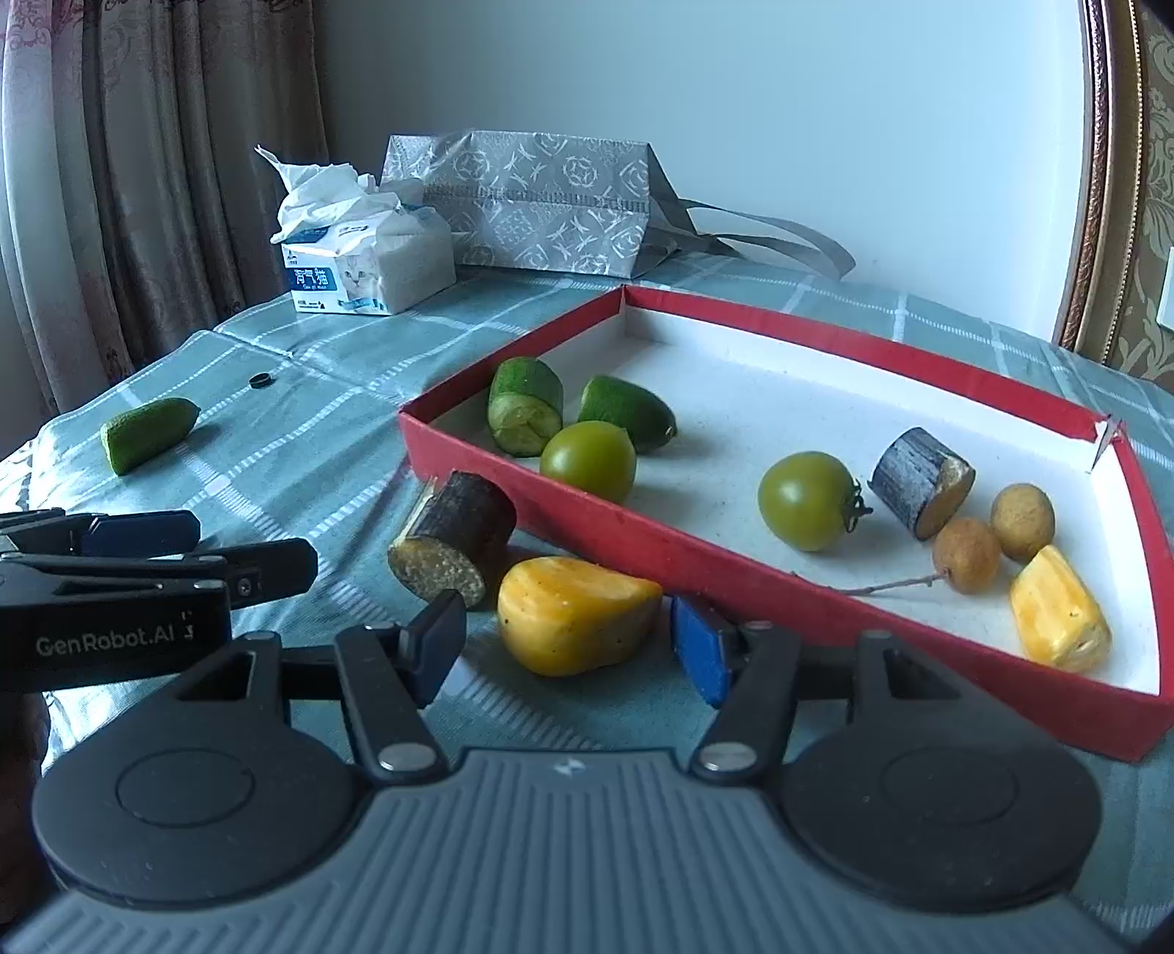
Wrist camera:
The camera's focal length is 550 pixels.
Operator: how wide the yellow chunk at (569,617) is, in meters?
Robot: 0.043 m or so.
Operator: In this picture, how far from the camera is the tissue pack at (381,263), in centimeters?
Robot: 38.5 cm or so.
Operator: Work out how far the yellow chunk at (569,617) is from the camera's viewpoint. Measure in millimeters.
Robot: About 141 mm from the camera.
